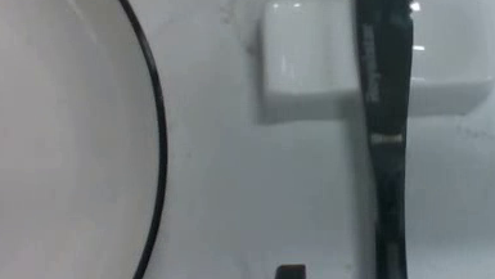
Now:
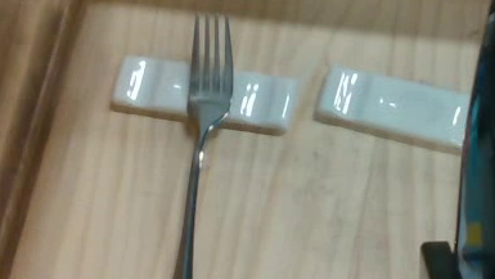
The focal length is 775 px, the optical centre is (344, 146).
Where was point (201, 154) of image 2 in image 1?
out of view
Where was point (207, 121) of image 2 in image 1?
out of view
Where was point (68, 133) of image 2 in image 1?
out of view
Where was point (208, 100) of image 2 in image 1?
out of view
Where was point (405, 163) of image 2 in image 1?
out of view
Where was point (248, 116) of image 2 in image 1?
out of view
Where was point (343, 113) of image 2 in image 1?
out of view
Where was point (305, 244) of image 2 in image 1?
out of view
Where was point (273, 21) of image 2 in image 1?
out of view
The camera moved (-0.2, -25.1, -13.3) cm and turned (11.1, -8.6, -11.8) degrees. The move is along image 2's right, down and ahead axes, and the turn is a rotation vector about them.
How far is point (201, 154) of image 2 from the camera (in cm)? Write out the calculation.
Same point in image 1: out of view, so can't triangulate
Depth: about 47.2 cm
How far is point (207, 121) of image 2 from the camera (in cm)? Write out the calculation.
Same point in image 1: out of view, so can't triangulate
Depth: about 46.8 cm
